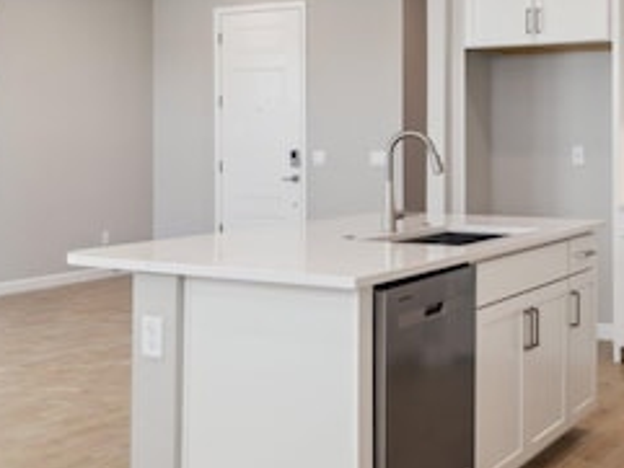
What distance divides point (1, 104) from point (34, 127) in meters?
0.39

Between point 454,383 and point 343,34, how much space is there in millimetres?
5695

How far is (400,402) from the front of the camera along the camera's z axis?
8.93 ft

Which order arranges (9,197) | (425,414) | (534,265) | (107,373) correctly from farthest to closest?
(9,197)
(107,373)
(534,265)
(425,414)

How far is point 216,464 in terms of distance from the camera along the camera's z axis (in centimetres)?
284

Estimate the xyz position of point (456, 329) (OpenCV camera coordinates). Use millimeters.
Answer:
(448, 288, 3001)

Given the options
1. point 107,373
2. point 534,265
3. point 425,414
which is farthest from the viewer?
point 107,373

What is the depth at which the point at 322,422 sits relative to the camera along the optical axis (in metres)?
2.63

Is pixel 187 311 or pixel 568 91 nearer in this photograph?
pixel 187 311

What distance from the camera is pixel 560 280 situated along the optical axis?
3.81m

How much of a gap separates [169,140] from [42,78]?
1477 mm

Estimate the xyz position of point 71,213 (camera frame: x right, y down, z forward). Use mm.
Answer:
(-2092, -202, 8708)

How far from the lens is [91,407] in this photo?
15.6 feet

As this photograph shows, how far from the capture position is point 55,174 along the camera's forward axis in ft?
28.0

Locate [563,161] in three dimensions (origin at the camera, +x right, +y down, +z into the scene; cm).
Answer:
(159, -46, 606)

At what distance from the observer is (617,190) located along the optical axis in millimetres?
5387

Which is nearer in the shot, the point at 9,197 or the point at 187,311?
the point at 187,311

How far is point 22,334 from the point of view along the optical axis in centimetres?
651

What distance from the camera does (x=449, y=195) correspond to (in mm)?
5909

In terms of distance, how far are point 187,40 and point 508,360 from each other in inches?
256

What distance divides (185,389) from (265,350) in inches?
12.6

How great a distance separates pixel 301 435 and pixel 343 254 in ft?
1.82

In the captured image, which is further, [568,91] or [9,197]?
[9,197]
